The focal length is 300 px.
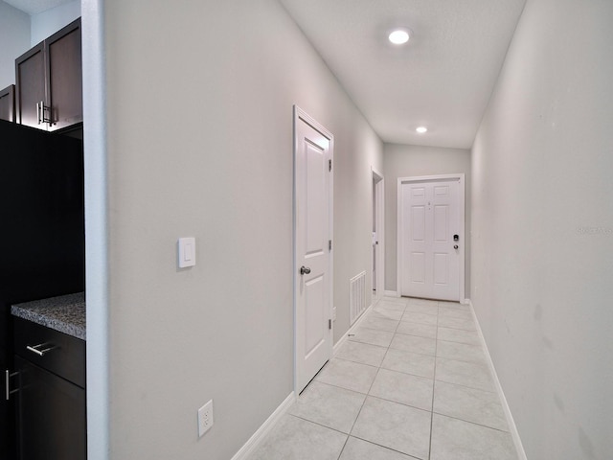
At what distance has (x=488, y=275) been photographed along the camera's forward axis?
2.96 m

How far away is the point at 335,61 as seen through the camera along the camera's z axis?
2.57 meters

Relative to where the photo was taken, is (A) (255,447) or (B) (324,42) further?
(B) (324,42)

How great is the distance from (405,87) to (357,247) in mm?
1803

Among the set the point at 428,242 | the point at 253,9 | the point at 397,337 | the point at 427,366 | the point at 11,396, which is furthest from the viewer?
the point at 428,242

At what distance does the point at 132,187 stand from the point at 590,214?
1.49 m

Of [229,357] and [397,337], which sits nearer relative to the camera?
[229,357]

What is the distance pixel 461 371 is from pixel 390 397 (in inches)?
32.1

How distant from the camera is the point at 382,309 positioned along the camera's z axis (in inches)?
176

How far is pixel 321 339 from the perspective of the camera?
259 cm

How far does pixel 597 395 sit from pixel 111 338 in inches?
58.6

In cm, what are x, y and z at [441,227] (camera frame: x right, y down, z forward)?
(219, -4, 488)

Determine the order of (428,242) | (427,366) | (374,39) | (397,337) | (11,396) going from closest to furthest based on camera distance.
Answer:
(11,396), (374,39), (427,366), (397,337), (428,242)

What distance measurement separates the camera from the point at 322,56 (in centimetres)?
251

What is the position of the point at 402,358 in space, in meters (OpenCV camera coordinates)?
(0.90, 1.21, 2.81)

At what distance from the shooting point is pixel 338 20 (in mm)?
2014

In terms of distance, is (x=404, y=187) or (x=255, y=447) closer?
(x=255, y=447)

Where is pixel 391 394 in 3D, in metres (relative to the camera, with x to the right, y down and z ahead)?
(0.63, 1.22, 2.23)

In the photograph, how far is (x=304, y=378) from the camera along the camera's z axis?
2258 millimetres

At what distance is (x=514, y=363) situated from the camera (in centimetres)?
181

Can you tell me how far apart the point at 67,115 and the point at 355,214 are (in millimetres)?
2779

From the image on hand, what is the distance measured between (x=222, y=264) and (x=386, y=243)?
4208mm

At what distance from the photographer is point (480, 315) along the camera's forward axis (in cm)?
345
